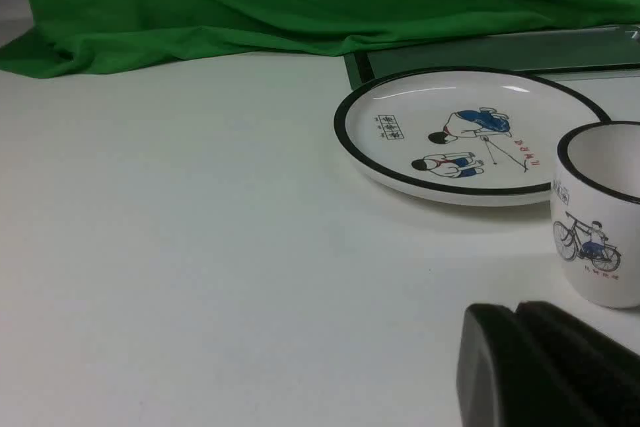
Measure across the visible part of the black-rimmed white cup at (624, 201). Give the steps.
True span ≈ 9.4 cm
Opposite edges: (624, 121), (624, 308)
Span in the image = 308 - 121 = 187 px
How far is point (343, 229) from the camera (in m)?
0.366
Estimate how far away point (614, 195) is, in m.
0.254
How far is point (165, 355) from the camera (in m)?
0.293
